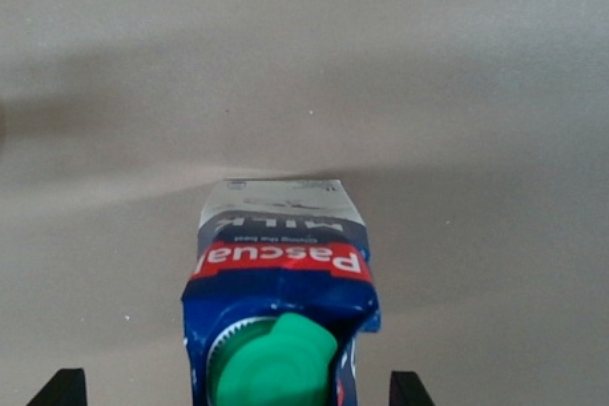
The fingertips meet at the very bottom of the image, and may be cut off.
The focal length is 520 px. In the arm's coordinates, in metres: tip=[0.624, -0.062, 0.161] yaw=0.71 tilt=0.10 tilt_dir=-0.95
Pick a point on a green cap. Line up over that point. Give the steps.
Green cap: pixel (270, 377)
Going straight down, the gripper lands at: (237, 401)
Error right in the image ≈ 0.012 m
Error up in the image ≈ 0.023 m
Image right, in the arm's axes = (cos(yaw), sin(yaw)) = (cos(0.71), sin(0.71)) = (0.758, 0.652)
Image up, in the arm's axes = (-sin(yaw), cos(yaw)) = (-0.652, 0.758)
Move = error right × image right + error up × image up = 0.012 × (0.758, 0.652) + 0.023 × (-0.652, 0.758) = (-0.006, 0.025) m
Goal = tip + move = (0.624, -0.062) + (-0.006, 0.025) = (0.618, -0.037) m
Distance to move = √((-0.006)² + 0.025²) = 0.026 m
Lined up to begin with (within 0.02 m)? 0.026 ≥ 0.02, so no
